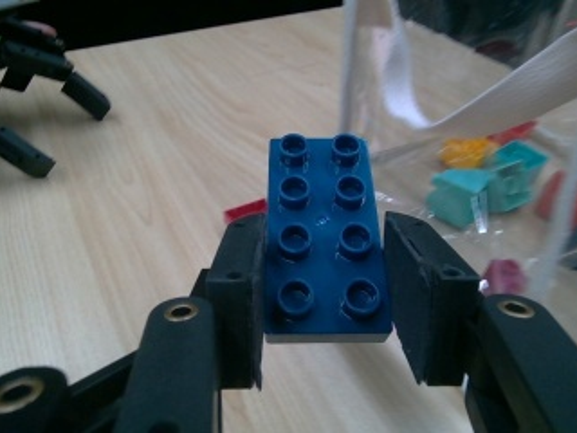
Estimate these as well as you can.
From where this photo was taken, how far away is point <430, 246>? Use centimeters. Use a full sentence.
Looking through the camera, point <430, 246> is about 8.3 cm away.

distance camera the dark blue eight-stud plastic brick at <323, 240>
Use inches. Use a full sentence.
Measured from the camera, the dark blue eight-stud plastic brick at <323, 240> is 4.5 in away.

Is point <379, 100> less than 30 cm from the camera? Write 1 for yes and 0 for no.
1

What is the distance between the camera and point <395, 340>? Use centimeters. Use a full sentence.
From where the picture was taken, point <395, 340> is about 21.7 cm away.

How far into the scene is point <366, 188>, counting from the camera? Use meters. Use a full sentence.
The depth of point <366, 188> is 0.132 m.

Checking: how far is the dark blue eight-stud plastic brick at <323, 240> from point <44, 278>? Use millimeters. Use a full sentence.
The Euclidean distance from the dark blue eight-stud plastic brick at <323, 240> to point <44, 278> measures 201 mm.

